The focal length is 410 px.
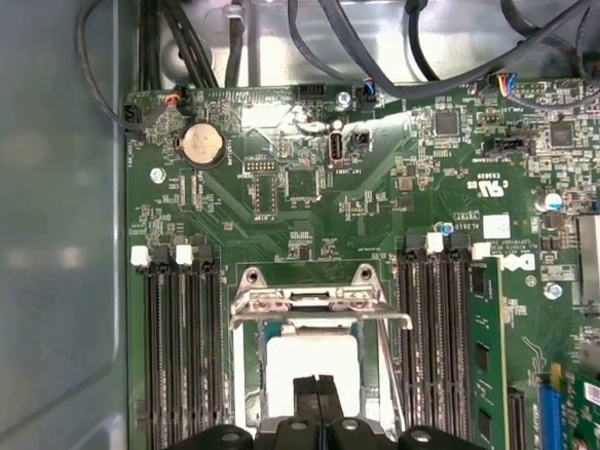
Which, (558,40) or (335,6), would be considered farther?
(558,40)

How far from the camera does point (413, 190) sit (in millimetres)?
205

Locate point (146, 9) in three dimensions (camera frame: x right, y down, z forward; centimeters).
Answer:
(-8.5, -11.9, 22.1)

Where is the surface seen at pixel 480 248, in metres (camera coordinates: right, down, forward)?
(0.081, 0.010, 0.183)

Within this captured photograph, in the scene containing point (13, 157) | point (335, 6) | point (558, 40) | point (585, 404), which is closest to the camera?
point (13, 157)

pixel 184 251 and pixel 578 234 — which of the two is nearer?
pixel 184 251

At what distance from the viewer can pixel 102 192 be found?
18.3cm

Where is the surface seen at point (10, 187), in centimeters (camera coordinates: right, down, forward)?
(-9.0, -1.2, 12.4)

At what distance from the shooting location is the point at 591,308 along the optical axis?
7.97 inches

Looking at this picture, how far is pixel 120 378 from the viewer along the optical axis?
19.2 cm

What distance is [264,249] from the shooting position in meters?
0.202

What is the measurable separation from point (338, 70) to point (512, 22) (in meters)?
0.087

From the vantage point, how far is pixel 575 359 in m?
0.201

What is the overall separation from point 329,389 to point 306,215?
0.287ft

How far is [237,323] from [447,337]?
0.331 ft

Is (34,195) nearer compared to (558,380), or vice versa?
(34,195)

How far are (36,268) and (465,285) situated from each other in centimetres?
18.0

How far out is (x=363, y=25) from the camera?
8.78 inches

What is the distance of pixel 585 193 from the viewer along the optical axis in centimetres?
20.6

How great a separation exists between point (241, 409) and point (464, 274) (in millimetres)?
125

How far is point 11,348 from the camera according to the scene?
12.1cm

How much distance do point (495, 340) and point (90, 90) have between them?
205mm

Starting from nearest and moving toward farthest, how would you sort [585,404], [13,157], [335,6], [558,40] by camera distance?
1. [13,157]
2. [335,6]
3. [585,404]
4. [558,40]
